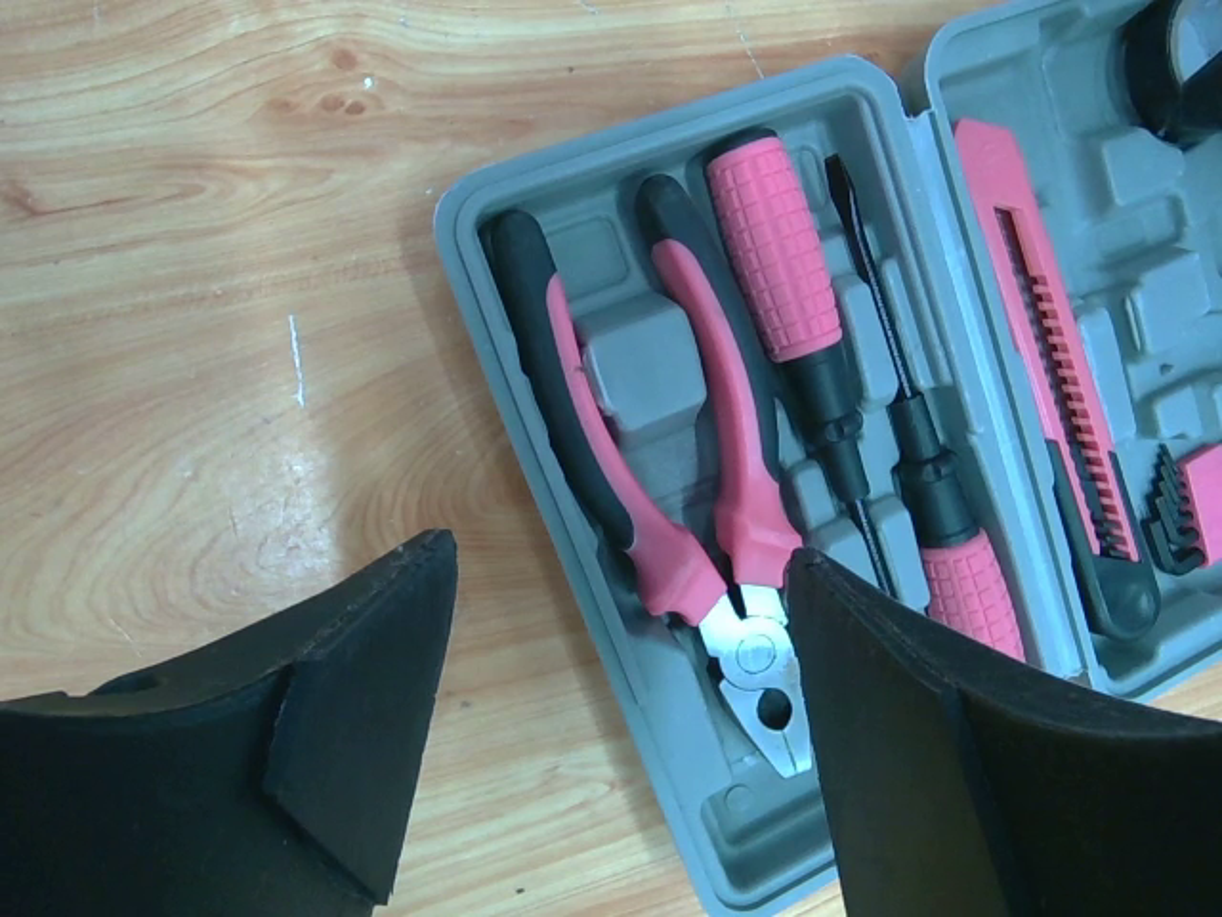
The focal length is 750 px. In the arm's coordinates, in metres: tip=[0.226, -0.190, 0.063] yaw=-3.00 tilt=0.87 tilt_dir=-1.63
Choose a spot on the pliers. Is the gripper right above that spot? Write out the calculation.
Pliers: pixel (680, 583)
Going straight down, the gripper lands at: (585, 535)
Error right in the picture ≈ 0.025 m
Error up in the picture ≈ -0.013 m
Picture right, in the arm's axes = (cos(yaw), sin(yaw)) = (cos(-3.00), sin(-3.00)) = (-0.990, -0.141)
Picture up, in the arm's axes = (-sin(yaw), cos(yaw)) = (0.141, -0.990)
Move = error right × picture right + error up × picture up = 0.025 × (-0.990, -0.141) + (-0.013) × (0.141, -0.990) = (-0.027, 0.009) m
Target = tip + move = (0.226, -0.190) + (-0.027, 0.009) = (0.199, -0.181) m
Length of the move = √((-0.027)² + 0.009²) = 0.028 m
Lined up (within 0.02 m)? 0.028 ≥ 0.02, so no
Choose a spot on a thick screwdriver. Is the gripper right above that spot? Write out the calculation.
Thick screwdriver: pixel (969, 597)
Going straight down, the gripper lands at: (585, 535)
Error right in the picture ≈ 0.108 m
Error up in the picture ≈ -0.017 m
Picture right, in the arm's axes = (cos(yaw), sin(yaw)) = (cos(-3.00), sin(-3.00)) = (-0.990, -0.141)
Picture up, in the arm's axes = (-sin(yaw), cos(yaw)) = (0.141, -0.990)
Move = error right × picture right + error up × picture up = 0.108 × (-0.990, -0.141) + (-0.017) × (0.141, -0.990) = (-0.109, 0.002) m
Target = tip + move = (0.226, -0.190) + (-0.109, 0.002) = (0.117, -0.188) m
Length of the move = √((-0.109)² + 0.002²) = 0.109 m
Lined up (within 0.02 m)? 0.109 ≥ 0.02, so no
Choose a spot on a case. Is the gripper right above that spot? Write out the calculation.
Case: pixel (1131, 201)
Going straight down, the gripper lands at: (585, 535)
Error right in the picture ≈ 0.158 m
Error up in the picture ≈ 0.098 m
Picture right, in the arm's axes = (cos(yaw), sin(yaw)) = (cos(-3.00), sin(-3.00)) = (-0.990, -0.141)
Picture up, in the arm's axes = (-sin(yaw), cos(yaw)) = (0.141, -0.990)
Move = error right × picture right + error up × picture up = 0.158 × (-0.990, -0.141) + 0.098 × (0.141, -0.990) = (-0.143, -0.119) m
Target = tip + move = (0.226, -0.190) + (-0.143, -0.119) = (0.083, -0.309) m
Length of the move = √((-0.143)² + (-0.119)²) = 0.186 m
Lined up (within 0.02 m)? 0.186 ≥ 0.02, so no
